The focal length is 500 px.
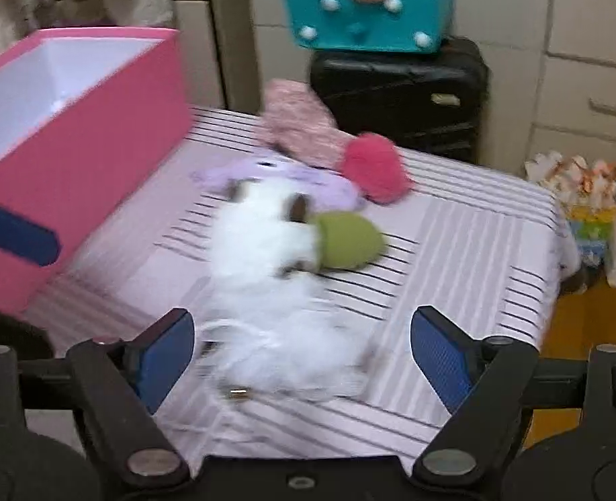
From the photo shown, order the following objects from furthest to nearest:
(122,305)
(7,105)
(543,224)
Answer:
(7,105) > (543,224) > (122,305)

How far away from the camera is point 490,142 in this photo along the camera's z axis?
113.8 cm

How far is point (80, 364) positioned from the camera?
92 mm

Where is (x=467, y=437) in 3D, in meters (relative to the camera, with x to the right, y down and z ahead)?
(0.024, 0.028, 0.069)

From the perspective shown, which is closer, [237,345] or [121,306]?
[237,345]

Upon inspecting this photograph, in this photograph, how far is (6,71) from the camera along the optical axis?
0.44 metres

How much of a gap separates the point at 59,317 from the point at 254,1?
986 millimetres

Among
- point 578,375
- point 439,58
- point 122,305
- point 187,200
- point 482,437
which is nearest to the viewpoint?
point 482,437

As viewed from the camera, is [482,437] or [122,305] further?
[122,305]

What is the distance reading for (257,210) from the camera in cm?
28.3

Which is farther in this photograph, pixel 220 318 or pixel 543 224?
pixel 543 224

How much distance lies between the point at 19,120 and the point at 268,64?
80.0cm

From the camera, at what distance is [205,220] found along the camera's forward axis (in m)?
0.38

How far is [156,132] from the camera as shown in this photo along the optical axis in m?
0.42

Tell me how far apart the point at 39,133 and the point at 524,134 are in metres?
1.07

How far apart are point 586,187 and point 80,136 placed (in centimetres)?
105.2

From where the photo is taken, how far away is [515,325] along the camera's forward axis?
294 millimetres

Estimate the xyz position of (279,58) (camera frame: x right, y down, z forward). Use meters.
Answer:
(-0.068, -0.463, 1.152)

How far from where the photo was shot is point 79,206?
35.2cm

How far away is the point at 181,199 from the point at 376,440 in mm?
250

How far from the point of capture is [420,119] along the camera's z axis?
0.91 meters

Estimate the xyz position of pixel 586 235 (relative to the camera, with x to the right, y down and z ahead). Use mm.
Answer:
(662, -23, 1060)

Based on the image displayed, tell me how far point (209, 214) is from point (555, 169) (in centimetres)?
98.6
